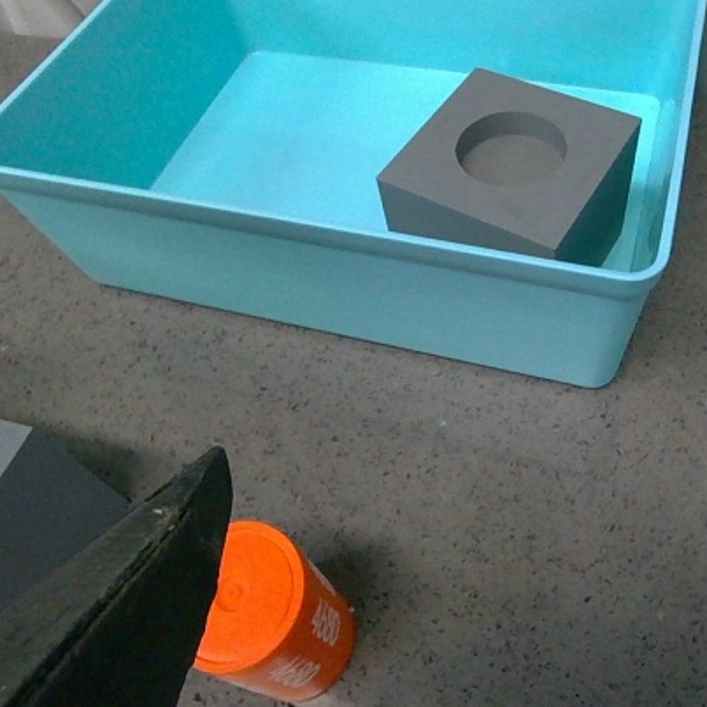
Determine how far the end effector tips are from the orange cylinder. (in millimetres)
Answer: 142
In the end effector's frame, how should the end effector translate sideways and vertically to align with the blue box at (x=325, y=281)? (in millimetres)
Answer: left: 62, then down: 74
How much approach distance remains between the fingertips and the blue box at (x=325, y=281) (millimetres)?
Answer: 199
